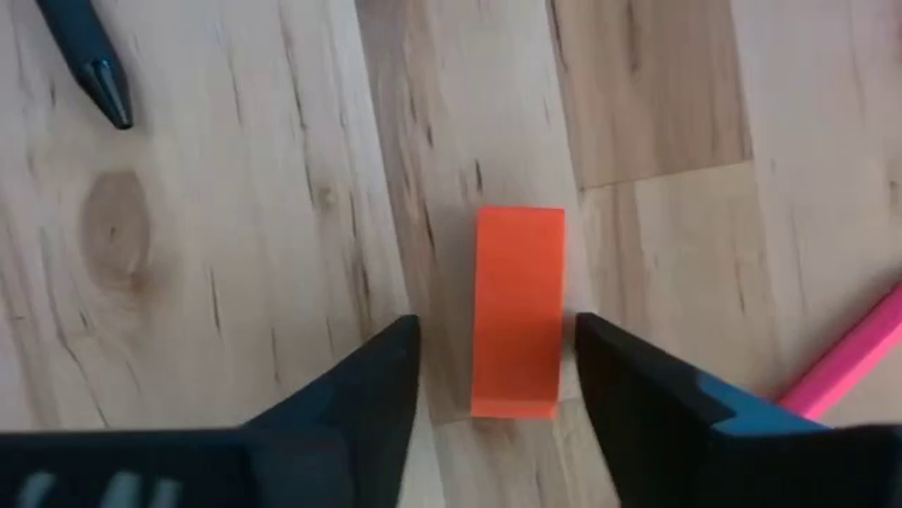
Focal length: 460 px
tip-to-orange-red eraser offset (millimeters)	right 1; up 14; back 15
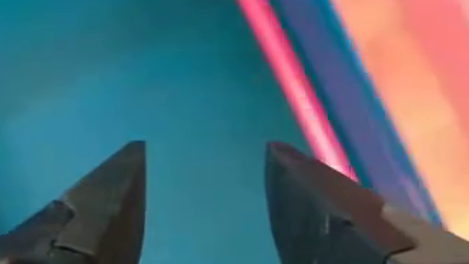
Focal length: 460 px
tip-to-blue bin at (70, 36) offset (millimeters)	left 54; up 7; forward 98
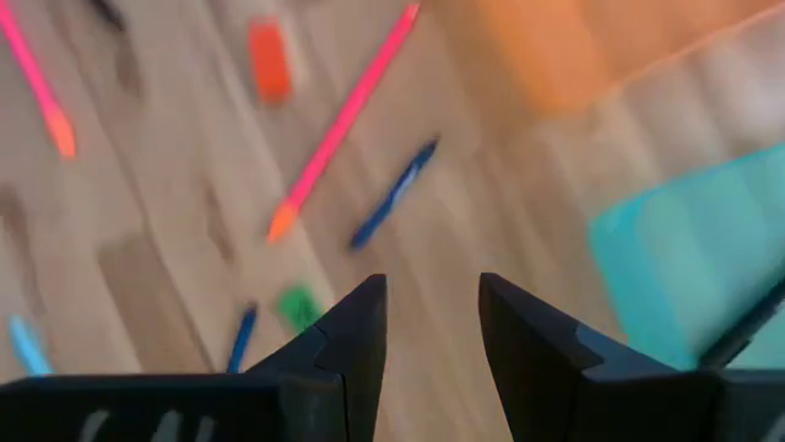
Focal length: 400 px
tip-to-green eraser at (296, 308) offset (millimeters)	left 77; down 85; forward 122
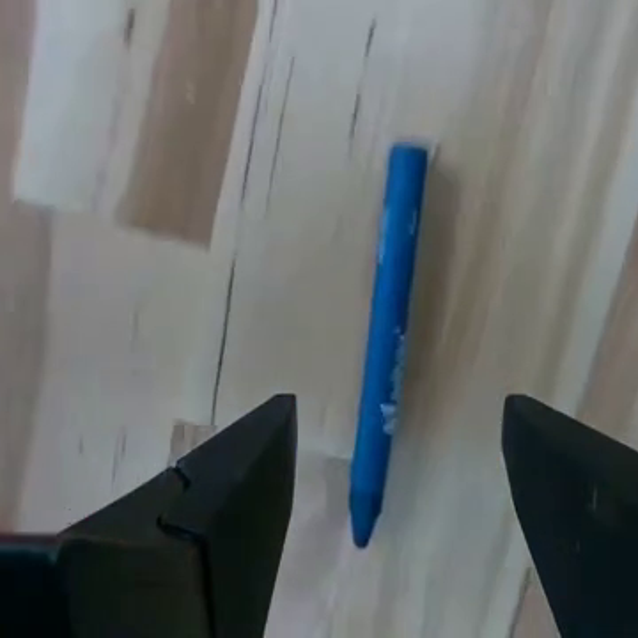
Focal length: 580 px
tip-to-blue crayon offset (millimeters)	left 3; up 15; forward 18
